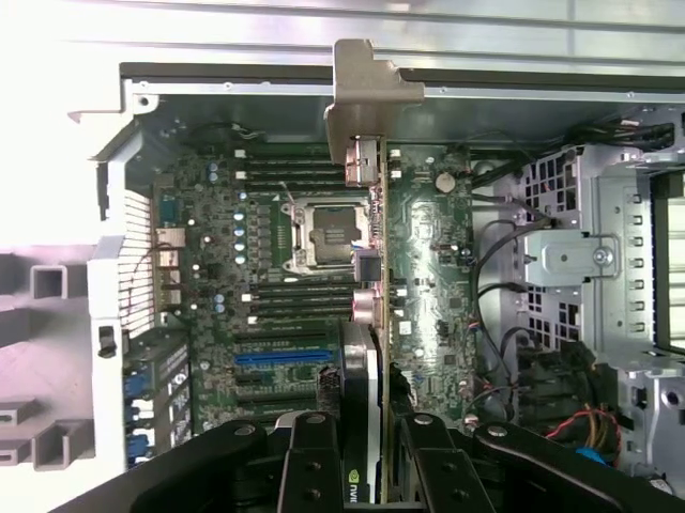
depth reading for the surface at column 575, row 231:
36.1 centimeters
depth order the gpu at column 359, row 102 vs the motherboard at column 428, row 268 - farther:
the motherboard
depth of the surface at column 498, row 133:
39.4 centimeters
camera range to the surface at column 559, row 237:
35.8 centimeters
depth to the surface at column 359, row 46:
12.5 centimeters
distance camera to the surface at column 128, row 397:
29.0 centimeters
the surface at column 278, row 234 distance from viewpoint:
40.9 centimeters
